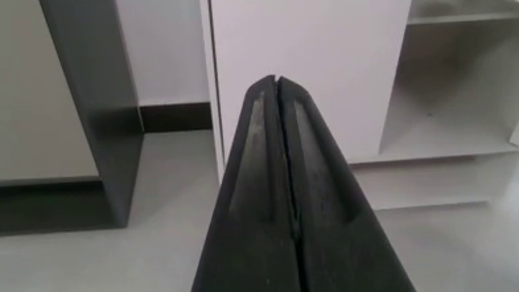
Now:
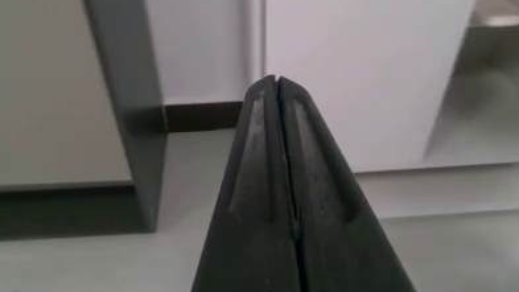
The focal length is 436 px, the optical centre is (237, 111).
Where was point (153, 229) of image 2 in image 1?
[124, 224]
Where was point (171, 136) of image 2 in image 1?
[146, 137]
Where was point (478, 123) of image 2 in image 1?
[436, 118]
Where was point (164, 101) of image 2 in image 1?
[139, 102]
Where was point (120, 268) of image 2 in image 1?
[91, 262]
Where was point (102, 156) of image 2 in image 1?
[68, 153]
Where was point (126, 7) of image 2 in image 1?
[91, 10]
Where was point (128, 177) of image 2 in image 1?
[95, 173]
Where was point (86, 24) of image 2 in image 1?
[45, 25]
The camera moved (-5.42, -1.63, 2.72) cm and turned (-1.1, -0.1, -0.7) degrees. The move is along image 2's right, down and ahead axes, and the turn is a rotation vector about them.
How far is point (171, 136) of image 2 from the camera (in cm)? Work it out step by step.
Match in image 1: (146, 137)
Lens distortion: small
With the camera's turn undone = (146, 137) rotated by (1.1, 0.1, 0.7) degrees = (147, 127)
Parallax in x = 147 - 171 = -24 px
Pixels from centre = 147 - 237 = -90 px
Depth = (focal length * move right - pixels from centre * move ahead) / parallax = (436 * (-5.42) - (-90) * 2.72) / (-24) = (-2363.12 - (-244.8)) / (-24) = -2118.32 / (-24) = 88.3 cm
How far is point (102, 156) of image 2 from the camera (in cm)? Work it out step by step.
Match in image 1: (68, 153)
Lens distortion: small
With the camera's turn undone = (68, 153) rotated by (1.1, 0.1, 0.7) degrees = (69, 142)
Parallax in x = 69 - 102 = -33 px
Pixels from centre = 69 - 237 = -168 px
Depth = (focal length * move right - pixels from centre * move ahead) / parallax = (436 * (-5.42) - (-168) * 2.72) / (-33) = (-2363.12 - (-456.96)) / (-33) = -1906.16 / (-33) = 57.8 cm
